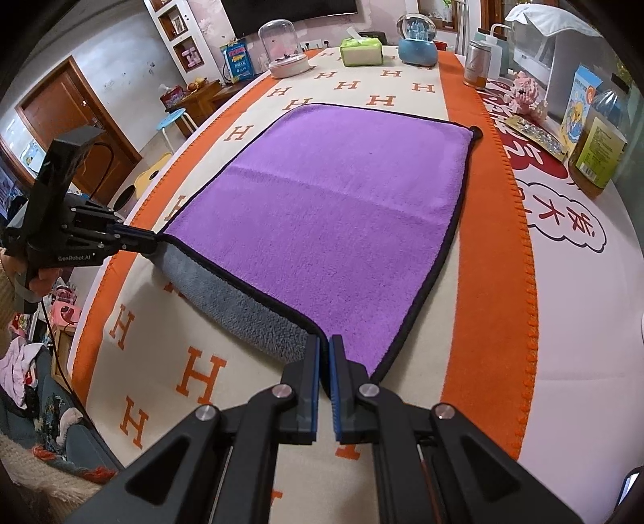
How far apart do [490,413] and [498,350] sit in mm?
47

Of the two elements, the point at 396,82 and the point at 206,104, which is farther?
the point at 206,104

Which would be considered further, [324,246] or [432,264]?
[324,246]

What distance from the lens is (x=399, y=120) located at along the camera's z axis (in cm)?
27.3

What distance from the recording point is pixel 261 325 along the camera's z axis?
0.170 m

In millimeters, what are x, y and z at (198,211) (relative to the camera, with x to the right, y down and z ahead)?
(-153, -80, 266)

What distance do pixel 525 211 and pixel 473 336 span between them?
15.5 centimetres

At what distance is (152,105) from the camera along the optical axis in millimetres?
2211

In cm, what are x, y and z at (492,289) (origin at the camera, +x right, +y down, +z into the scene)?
(13.5, 1.0, 16.4)

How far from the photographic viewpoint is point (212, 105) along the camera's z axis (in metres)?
1.747

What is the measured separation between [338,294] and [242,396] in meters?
0.109

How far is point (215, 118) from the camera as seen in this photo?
1.372 ft

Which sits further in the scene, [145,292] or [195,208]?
[195,208]

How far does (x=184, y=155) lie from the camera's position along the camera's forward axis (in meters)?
0.365

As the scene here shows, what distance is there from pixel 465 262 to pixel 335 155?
0.595ft

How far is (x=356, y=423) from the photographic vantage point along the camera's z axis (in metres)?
0.064

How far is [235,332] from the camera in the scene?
0.180 m
